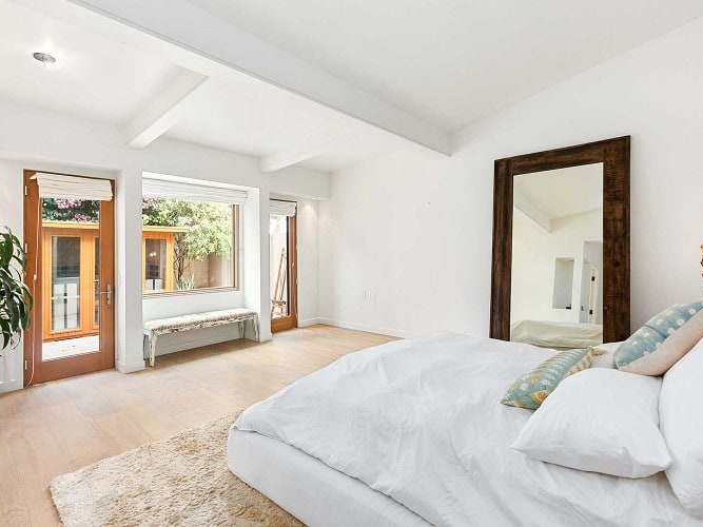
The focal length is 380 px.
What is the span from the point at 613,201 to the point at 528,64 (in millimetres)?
1503

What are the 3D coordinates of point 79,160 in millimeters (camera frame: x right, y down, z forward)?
(-2660, -1006, 3682)

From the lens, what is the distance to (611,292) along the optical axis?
351cm

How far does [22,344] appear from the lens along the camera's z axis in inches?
143

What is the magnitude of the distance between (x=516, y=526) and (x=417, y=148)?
3.94 metres

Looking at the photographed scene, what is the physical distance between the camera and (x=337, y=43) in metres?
2.78

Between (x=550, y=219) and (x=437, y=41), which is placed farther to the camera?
(x=550, y=219)

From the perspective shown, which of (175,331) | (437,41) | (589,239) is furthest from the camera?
(175,331)

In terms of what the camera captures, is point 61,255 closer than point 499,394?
No

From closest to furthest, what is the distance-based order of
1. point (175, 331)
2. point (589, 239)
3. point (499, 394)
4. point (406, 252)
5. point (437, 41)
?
point (499, 394)
point (437, 41)
point (589, 239)
point (175, 331)
point (406, 252)

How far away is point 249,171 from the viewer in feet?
17.1

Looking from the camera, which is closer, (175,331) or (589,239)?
(589,239)

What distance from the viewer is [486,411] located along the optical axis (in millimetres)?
1499

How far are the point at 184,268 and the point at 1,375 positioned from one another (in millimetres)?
2161

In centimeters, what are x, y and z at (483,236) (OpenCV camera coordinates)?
(160, -33, 454)

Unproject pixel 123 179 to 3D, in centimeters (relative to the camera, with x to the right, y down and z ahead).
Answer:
(-242, -89, 400)

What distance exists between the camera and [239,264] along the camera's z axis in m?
5.68

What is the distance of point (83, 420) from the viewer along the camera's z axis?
292 centimetres

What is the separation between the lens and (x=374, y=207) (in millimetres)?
5827

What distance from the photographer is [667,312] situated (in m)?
1.70

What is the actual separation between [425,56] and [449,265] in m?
2.60

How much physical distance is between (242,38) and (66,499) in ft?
9.49

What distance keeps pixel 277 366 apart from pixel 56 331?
2304 millimetres
